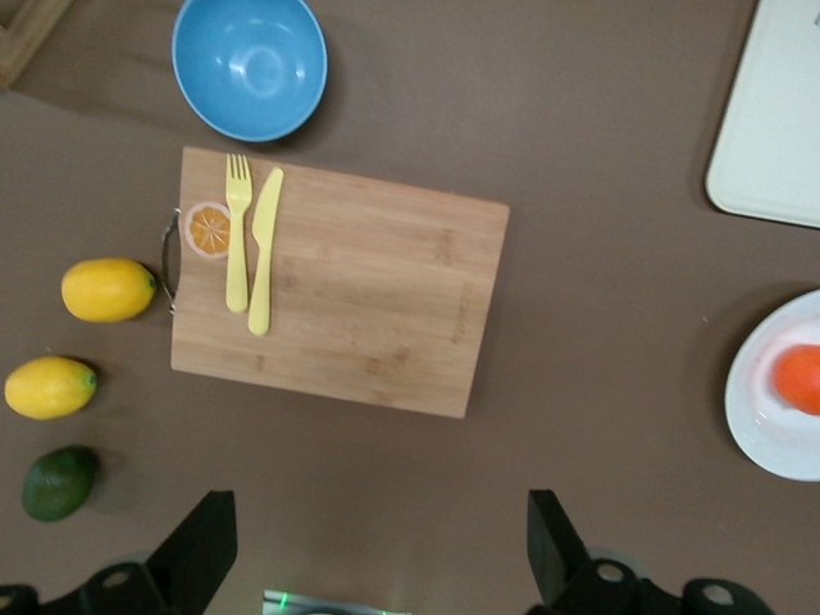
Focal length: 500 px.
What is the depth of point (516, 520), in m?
0.601
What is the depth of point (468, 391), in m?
0.547
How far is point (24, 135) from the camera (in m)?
0.497
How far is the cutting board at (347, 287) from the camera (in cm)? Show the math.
Physical span ≈ 32.1 cm
Endpoints: (183, 258), (487, 312)
Apparent span = √((487 - 183)² + (312 - 258)²) = 309 px
Distance = focal length · physical span / apparent span = 500 · 32.1 / 309 = 51.9 cm
